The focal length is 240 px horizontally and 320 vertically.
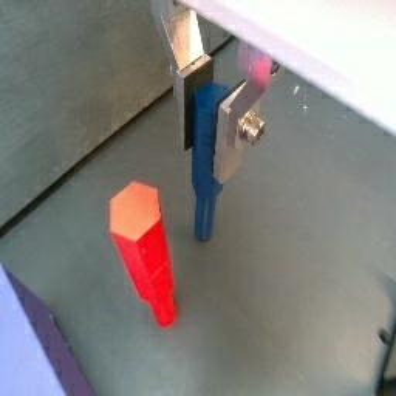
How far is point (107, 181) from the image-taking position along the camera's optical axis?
241 mm

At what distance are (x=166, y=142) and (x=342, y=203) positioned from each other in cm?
17.8

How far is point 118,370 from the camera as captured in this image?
16.2 centimetres

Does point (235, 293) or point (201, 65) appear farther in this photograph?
point (235, 293)

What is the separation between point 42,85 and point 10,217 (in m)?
0.095

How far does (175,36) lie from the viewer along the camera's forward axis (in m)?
0.121

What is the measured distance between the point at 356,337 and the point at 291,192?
0.329 ft

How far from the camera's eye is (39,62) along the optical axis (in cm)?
22.4

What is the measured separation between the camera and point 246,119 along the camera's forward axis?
11.6 cm

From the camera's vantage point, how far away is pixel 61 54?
0.767 ft

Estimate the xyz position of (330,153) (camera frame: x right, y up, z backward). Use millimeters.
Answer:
(141, 36, -248)

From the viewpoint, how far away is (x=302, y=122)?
272mm

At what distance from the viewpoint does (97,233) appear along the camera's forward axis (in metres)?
0.213

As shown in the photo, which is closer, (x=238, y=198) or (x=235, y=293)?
(x=235, y=293)

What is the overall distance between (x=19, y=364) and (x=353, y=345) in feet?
0.656

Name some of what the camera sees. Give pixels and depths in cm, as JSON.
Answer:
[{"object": "blue peg", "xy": [203, 194], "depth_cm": 16.6}, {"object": "red post", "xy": [142, 248], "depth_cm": 9.8}]

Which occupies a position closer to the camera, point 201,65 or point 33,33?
point 201,65

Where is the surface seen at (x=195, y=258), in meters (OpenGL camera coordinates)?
(0.002, -0.036, -0.199)
